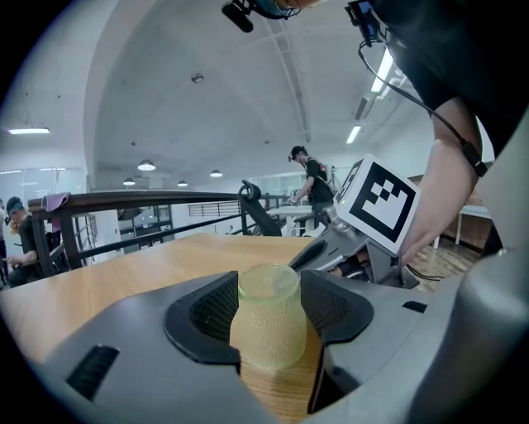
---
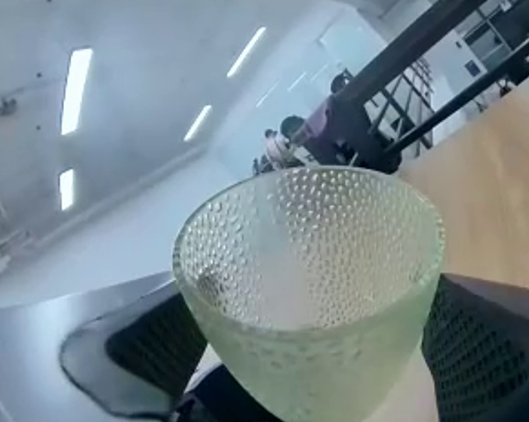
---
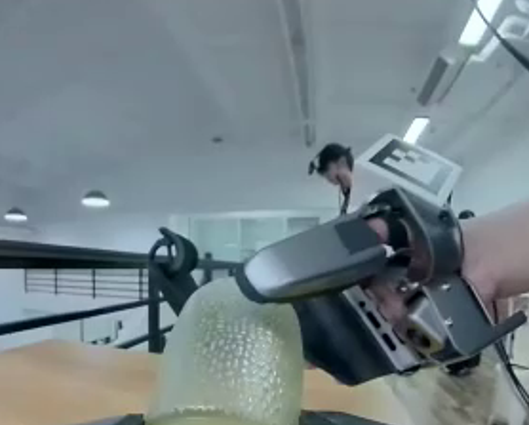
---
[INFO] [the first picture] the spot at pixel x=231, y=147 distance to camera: 461 centimetres.
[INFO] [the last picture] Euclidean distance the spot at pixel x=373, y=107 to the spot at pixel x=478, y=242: 496 centimetres.
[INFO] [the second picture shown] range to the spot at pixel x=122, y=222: 589 centimetres.
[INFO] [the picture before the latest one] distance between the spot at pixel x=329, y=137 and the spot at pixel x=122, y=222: 606 centimetres.
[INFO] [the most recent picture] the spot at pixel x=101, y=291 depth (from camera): 489 centimetres.
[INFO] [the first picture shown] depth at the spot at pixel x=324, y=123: 352 centimetres.
